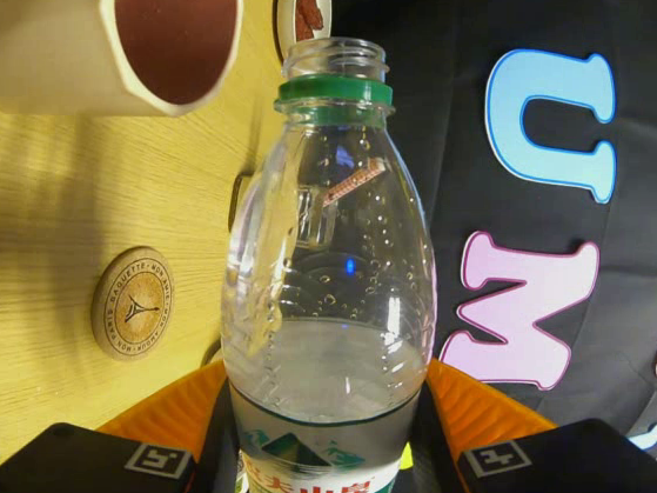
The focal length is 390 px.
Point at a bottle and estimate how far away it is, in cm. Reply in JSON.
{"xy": [326, 326], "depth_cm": 8.8}
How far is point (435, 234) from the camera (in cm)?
67.0
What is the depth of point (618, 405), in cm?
57.4
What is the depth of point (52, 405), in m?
0.154
